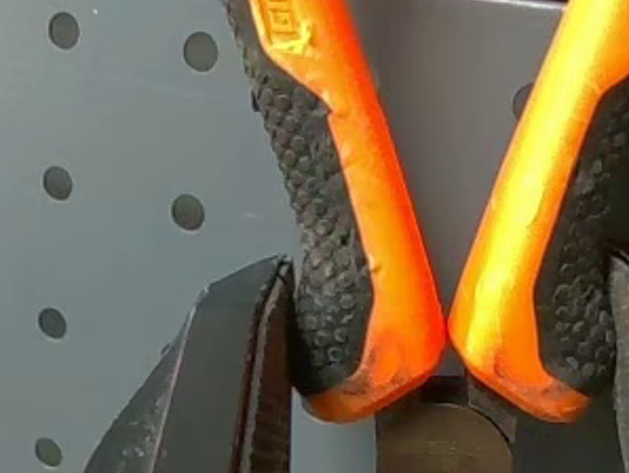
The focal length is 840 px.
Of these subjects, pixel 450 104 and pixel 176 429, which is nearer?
pixel 176 429

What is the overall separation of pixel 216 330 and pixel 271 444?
0.01 m

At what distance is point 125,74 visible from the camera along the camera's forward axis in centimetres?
12.6

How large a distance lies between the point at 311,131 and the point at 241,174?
36 millimetres

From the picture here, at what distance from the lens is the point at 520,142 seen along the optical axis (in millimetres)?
86

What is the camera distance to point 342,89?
0.09 metres

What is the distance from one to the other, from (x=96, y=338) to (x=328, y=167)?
67 millimetres

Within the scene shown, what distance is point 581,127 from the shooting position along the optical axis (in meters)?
0.08

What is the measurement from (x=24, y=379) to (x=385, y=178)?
0.09 metres

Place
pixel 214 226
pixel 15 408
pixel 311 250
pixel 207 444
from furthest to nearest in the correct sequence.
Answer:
1. pixel 15 408
2. pixel 214 226
3. pixel 311 250
4. pixel 207 444

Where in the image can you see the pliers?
(334,121)

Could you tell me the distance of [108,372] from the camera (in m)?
0.14

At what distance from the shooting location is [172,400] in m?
0.07

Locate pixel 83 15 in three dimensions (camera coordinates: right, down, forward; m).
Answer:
(-0.035, -0.033, 0.126)

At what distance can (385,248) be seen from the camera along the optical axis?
0.09 meters

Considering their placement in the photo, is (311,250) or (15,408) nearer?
(311,250)

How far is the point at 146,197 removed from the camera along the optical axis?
0.13 metres

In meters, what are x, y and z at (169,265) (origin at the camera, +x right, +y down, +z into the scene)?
(-0.022, 0.004, 0.129)
